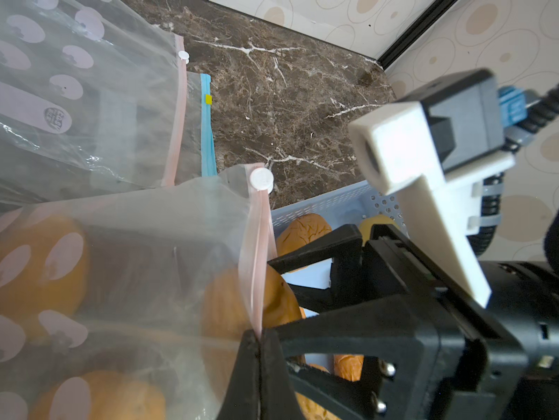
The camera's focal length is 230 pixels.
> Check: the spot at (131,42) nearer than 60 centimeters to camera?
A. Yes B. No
A
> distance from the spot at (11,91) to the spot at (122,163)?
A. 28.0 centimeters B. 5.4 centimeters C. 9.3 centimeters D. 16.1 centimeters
C
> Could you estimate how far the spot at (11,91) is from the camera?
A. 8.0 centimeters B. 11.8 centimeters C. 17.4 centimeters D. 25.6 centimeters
C
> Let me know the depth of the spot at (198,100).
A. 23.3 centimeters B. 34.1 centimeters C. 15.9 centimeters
B
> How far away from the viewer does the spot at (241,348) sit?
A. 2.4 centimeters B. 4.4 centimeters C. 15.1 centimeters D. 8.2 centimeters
D
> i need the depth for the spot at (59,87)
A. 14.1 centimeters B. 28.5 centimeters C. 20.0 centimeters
C
